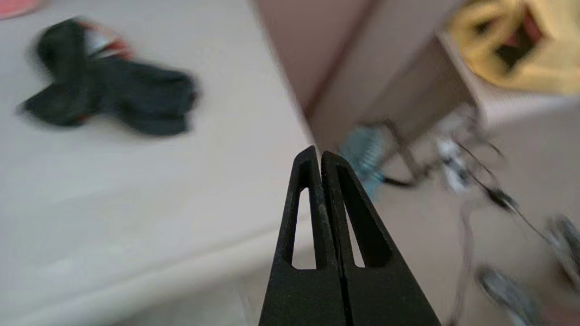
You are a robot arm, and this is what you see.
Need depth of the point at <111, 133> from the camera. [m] 0.398 metres
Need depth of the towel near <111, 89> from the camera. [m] 0.387 metres
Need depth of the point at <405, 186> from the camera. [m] 1.408 metres
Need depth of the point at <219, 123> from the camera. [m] 0.433 metres
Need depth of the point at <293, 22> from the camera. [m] 0.735 metres
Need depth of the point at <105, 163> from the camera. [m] 0.384 metres
